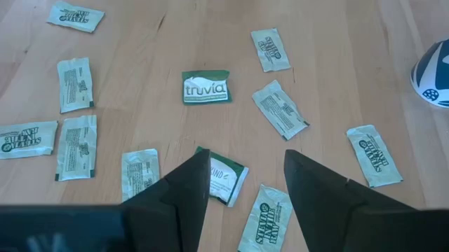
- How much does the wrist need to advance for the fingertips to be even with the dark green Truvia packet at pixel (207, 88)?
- 0.146 m
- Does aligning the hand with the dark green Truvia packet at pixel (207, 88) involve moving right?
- no
